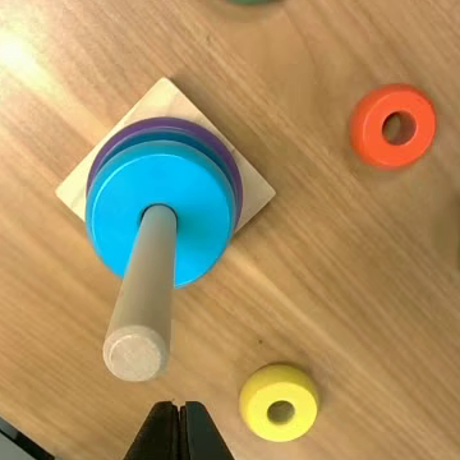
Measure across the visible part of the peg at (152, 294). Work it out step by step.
Physical size ≈ 1.3 cm
Edge pixels: (119, 291), (171, 296)
Apparent size = √((171 - 119)² + (296 - 291)²) = 52 px
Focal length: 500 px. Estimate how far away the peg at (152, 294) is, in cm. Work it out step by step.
Depth = focal length × physical size / apparent size = 500 × 1.3 / 52 = 12.5 cm
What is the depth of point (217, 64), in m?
0.26
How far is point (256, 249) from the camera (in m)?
0.29
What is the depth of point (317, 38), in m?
0.26
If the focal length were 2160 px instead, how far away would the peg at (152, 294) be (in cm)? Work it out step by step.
Depth = focal length × physical size / apparent size = 2160 × 1.3 / 52 = 54.0 cm
